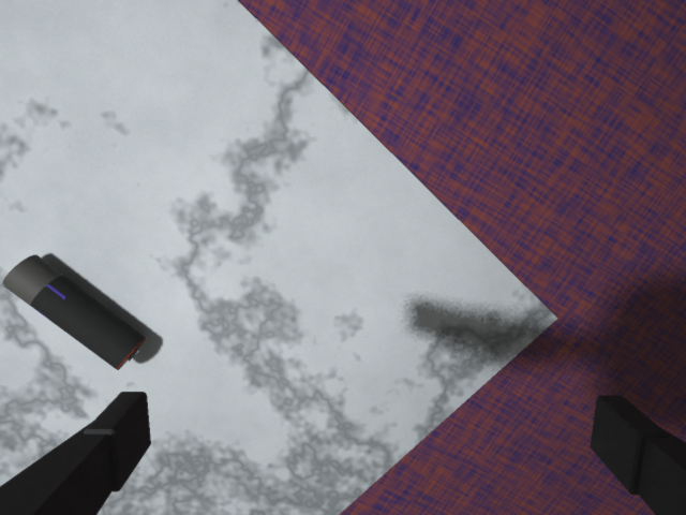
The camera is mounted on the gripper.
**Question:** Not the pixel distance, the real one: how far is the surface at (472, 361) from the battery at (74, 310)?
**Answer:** Approx. 21.2 centimeters

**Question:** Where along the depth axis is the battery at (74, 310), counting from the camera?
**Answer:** Approx. 23.0 centimeters

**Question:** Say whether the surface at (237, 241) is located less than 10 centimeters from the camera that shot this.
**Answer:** No

